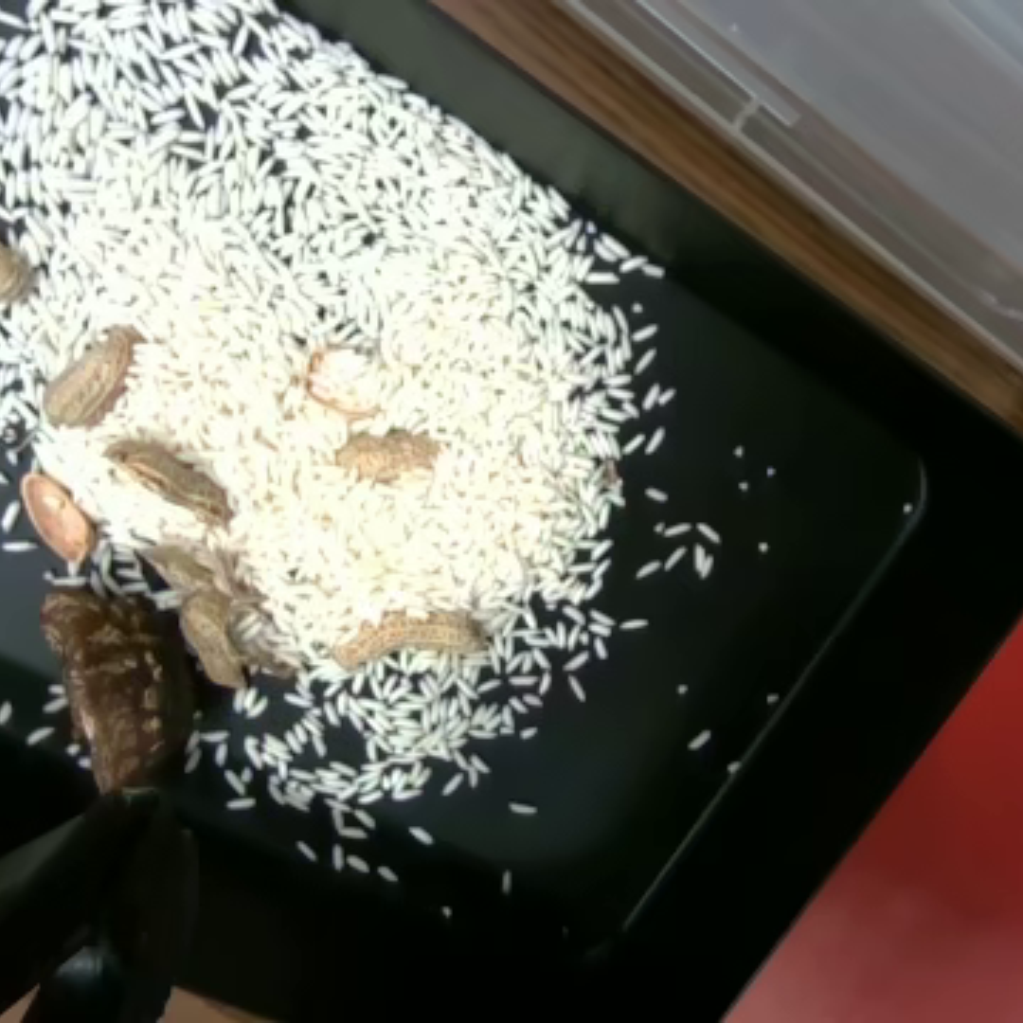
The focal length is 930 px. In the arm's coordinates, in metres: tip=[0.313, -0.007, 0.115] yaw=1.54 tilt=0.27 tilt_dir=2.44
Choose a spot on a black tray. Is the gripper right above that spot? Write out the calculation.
Black tray: at (672, 856)
Spot straight below the gripper: (538, 535)
Offset right in the image ≈ 0.034 m
Offset up in the image ≈ -0.091 m
Image right, in the arm's axes = (cos(yaw), sin(yaw)) = (cos(1.54), sin(1.54)) = (0.031, 1.000)
Image up, in the arm's axes = (-sin(yaw), cos(yaw)) = (-1.000, 0.031)
Move = offset right × image right + offset up × image up = 0.034 × (0.031, 1.000) + (-0.091) × (-1.000, 0.031) = (0.092, 0.031) m
Goal = tip + move = (0.313, -0.007) + (0.092, 0.031) = (0.405, 0.024) m
Distance to move = √(0.092² + 0.031²) = 0.097 m
Lined up (within 0.02 m)? 0.097 ≥ 0.02, so no
